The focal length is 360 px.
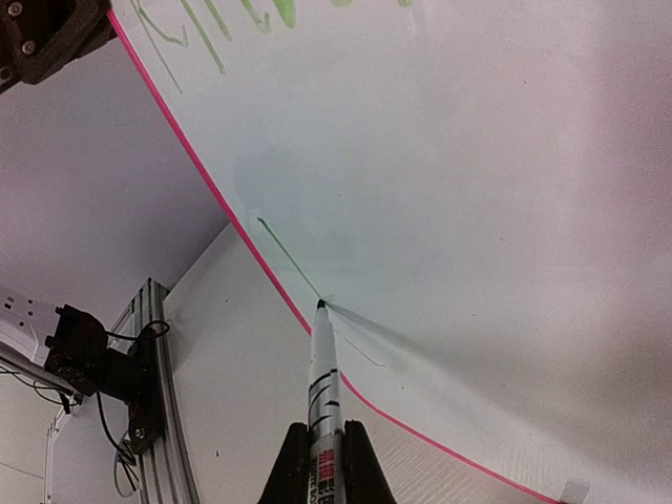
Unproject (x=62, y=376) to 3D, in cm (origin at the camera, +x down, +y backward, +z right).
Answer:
(14.6, -33.4, -31.6)

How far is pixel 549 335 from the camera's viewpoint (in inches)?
2.61

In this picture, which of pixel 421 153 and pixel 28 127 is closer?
pixel 421 153

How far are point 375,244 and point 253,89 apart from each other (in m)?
0.049

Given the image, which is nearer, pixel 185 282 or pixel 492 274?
pixel 492 274

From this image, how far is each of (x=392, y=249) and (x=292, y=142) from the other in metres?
0.036

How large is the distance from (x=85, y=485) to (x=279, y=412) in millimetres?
450

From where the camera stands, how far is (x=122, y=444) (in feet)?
1.321

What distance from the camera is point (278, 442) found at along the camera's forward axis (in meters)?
0.278

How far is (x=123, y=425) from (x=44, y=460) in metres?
0.496

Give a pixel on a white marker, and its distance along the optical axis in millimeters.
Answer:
(322,368), 110 millimeters

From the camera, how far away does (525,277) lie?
6.2cm

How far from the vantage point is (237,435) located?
310 mm

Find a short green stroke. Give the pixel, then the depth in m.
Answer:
(289, 256), 0.135 m

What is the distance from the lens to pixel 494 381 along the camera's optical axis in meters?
0.093

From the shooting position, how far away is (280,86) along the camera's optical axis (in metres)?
0.074

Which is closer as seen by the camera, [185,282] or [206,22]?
[206,22]

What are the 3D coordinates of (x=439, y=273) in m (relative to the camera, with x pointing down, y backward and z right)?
(0.004, -0.080, 0.025)

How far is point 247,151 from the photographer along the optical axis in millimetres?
103
